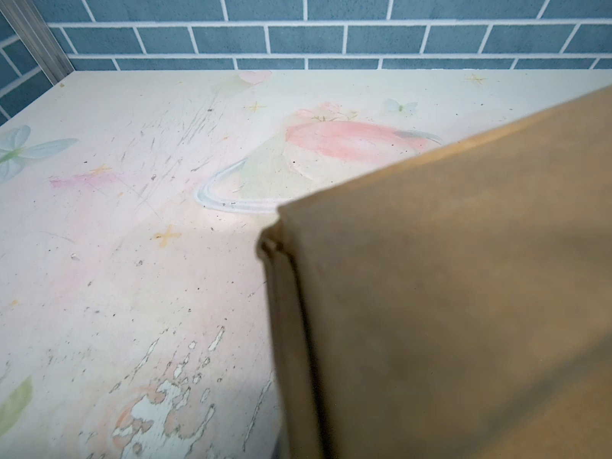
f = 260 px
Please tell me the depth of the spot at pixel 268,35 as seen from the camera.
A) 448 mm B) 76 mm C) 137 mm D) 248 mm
A) 448 mm
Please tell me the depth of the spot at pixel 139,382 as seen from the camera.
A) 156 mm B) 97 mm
A) 156 mm
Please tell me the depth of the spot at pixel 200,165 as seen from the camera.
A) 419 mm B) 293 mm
B) 293 mm
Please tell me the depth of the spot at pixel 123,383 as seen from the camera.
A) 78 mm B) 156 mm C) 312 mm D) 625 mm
B) 156 mm
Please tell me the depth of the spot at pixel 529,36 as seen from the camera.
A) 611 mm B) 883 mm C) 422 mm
C) 422 mm
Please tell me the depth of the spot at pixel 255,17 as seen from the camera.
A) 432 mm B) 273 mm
A) 432 mm
